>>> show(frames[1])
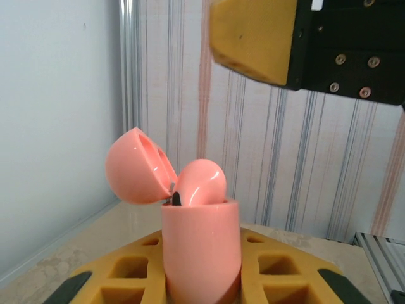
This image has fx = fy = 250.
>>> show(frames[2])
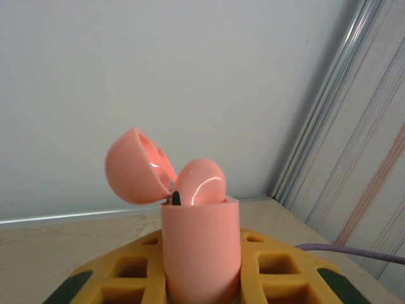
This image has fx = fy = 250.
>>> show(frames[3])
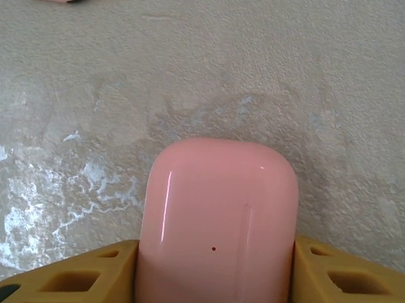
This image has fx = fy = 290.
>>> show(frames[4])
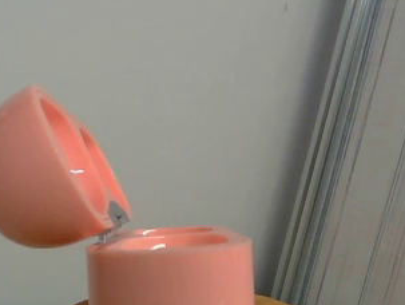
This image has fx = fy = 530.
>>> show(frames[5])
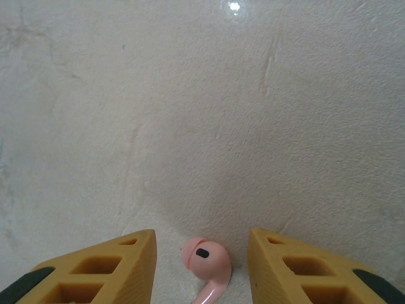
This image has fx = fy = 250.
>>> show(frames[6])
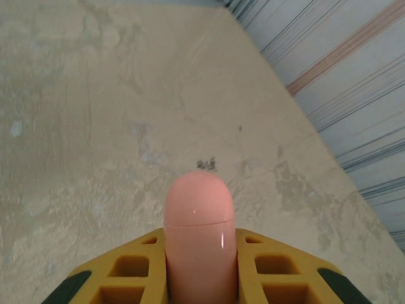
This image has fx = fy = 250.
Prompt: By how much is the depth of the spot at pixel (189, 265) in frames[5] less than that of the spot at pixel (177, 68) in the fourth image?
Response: 66 centimetres.

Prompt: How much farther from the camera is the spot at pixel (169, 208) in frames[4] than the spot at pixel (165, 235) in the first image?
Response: 76 centimetres.

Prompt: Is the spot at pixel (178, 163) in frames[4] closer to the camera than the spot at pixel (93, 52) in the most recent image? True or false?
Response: False.

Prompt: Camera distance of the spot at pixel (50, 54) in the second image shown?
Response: Approx. 45 centimetres.

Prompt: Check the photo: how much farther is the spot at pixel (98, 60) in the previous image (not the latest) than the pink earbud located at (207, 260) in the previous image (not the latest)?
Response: Approx. 6 centimetres.

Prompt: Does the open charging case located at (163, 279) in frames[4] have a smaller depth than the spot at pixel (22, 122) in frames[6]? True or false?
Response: True.

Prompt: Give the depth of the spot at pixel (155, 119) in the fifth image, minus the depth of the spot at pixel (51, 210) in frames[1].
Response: -54 centimetres.

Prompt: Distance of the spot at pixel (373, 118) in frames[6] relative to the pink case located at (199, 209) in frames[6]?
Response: Approx. 58 centimetres.

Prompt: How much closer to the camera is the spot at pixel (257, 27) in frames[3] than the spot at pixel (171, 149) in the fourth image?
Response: 69 centimetres.

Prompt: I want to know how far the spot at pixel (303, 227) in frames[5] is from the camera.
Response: Approx. 9 centimetres.

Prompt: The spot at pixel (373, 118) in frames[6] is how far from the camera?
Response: Approx. 52 centimetres.

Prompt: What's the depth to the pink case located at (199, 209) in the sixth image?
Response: Approx. 7 centimetres.

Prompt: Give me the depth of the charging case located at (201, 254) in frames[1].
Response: Approx. 6 centimetres.

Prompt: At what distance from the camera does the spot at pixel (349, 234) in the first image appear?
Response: Approx. 72 centimetres.

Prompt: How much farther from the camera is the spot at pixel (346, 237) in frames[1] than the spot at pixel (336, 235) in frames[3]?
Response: 63 centimetres.

